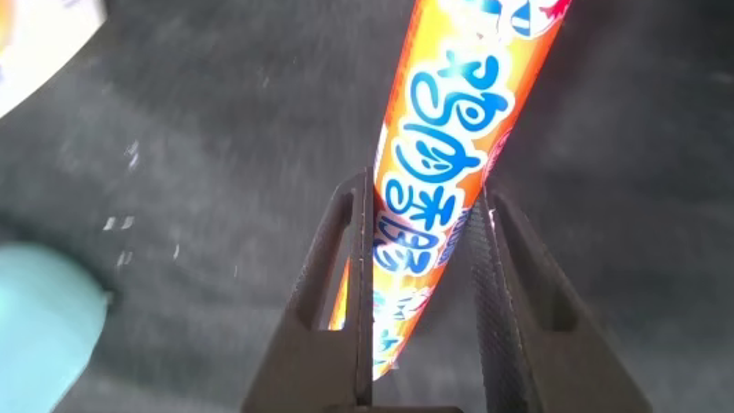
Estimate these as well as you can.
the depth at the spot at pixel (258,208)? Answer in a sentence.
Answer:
It's 0.174 meters away.
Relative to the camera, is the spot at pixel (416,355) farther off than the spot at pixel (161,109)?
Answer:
Yes
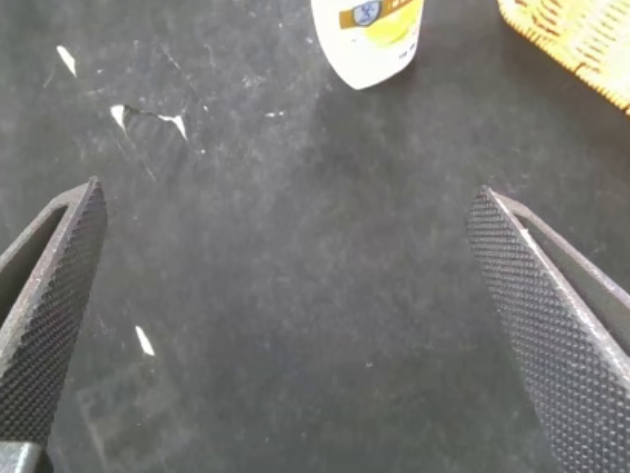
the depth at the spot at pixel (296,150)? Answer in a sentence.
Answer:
It's 0.286 meters away.
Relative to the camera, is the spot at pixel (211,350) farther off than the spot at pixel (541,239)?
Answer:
Yes
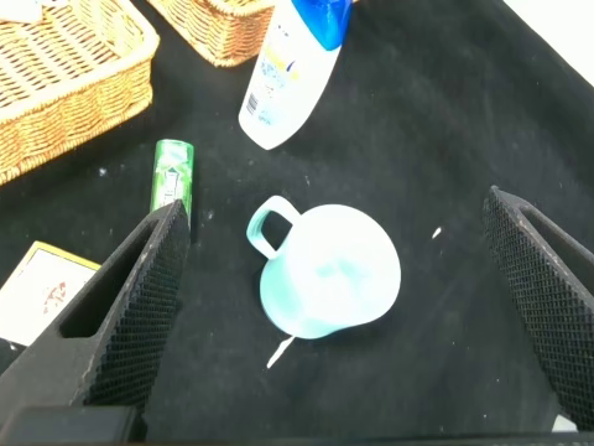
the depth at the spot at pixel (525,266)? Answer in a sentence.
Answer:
It's 0.099 meters away.
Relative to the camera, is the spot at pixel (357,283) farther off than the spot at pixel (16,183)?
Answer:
No
